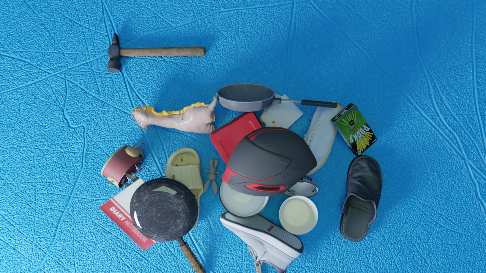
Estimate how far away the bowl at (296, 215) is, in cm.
105.9
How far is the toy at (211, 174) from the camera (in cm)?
110.0
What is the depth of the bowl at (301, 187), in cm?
105.4
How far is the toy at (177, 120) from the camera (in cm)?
107.4
